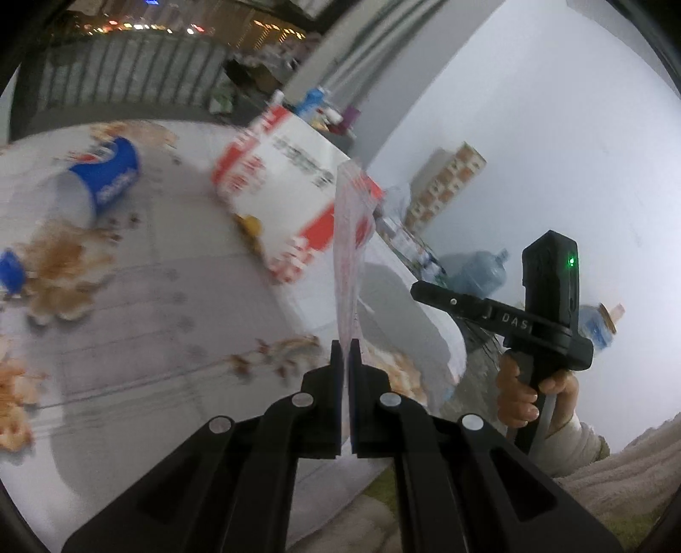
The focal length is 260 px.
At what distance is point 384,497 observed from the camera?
0.515 ft

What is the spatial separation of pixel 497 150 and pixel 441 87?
57.7 centimetres

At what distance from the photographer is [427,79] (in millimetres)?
990

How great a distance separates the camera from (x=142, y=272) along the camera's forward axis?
0.170 m

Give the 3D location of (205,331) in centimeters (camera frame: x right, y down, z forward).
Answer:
(-10.1, 3.4, 17.7)

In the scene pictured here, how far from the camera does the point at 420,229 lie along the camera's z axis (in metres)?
1.750

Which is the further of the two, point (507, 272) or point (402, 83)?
point (507, 272)

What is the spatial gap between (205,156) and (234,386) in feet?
1.051

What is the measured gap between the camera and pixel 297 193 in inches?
9.06

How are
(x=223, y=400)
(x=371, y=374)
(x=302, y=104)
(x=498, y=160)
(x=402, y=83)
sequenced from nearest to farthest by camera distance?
(x=371, y=374)
(x=223, y=400)
(x=302, y=104)
(x=402, y=83)
(x=498, y=160)

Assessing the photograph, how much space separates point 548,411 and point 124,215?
0.423 meters

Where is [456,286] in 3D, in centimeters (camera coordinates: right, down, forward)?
(72.2, 0.1, 151.3)

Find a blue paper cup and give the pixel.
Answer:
(102,179)

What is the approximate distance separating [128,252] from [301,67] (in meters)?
1.308

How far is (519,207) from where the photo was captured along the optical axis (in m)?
1.306

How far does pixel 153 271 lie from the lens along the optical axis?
0.177 meters

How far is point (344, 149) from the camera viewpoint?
1.249m
